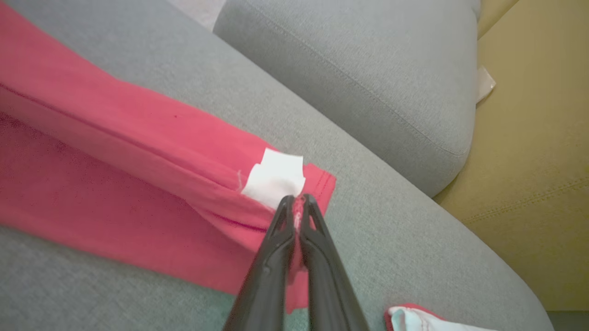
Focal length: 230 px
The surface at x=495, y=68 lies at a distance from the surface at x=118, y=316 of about 947 mm.
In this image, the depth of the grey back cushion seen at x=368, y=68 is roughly 387 mm.
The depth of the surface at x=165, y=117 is 141 mm.
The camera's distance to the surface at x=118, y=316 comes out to 113 mm.
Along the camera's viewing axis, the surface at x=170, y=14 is 248 mm out.
